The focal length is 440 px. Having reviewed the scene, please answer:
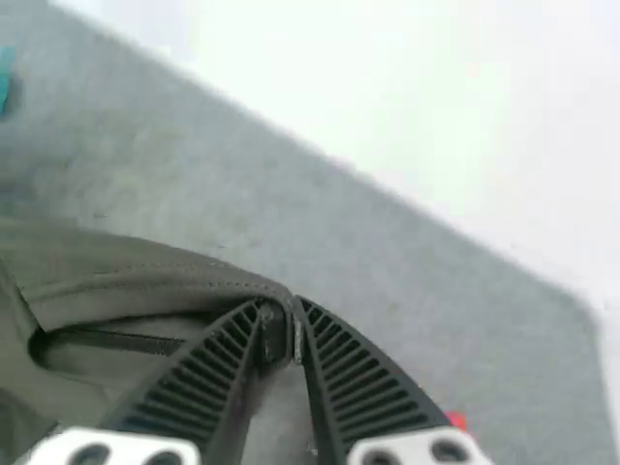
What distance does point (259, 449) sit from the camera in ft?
1.09

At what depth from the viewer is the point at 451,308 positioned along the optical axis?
49.8 centimetres

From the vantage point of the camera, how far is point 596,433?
1.625ft

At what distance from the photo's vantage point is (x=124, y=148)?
0.41 metres

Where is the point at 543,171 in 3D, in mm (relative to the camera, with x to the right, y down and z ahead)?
(242, -66, 473)

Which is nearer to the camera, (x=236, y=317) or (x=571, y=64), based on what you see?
(x=236, y=317)

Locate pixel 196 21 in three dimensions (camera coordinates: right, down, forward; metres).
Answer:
(-0.125, -0.214, 0.444)

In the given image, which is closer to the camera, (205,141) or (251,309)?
(251,309)

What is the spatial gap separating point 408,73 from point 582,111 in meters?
0.17

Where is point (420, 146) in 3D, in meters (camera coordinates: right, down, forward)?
(0.113, -0.096, 0.488)

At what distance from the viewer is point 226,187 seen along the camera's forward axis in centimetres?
44.2

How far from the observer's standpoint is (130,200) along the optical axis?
388mm

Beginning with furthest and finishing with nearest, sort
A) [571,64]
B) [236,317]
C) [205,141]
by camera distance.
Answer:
[205,141]
[571,64]
[236,317]

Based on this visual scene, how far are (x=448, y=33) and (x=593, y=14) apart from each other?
4.54 inches

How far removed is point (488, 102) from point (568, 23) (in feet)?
0.30

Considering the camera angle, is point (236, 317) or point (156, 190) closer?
point (236, 317)

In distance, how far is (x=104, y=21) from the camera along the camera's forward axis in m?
0.47

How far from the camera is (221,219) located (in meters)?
0.42

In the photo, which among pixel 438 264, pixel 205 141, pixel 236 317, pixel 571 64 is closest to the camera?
pixel 236 317

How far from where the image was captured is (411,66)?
0.43 meters

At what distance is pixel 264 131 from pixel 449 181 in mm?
224

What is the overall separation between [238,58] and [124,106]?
12.6 centimetres

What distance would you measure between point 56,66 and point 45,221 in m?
0.18
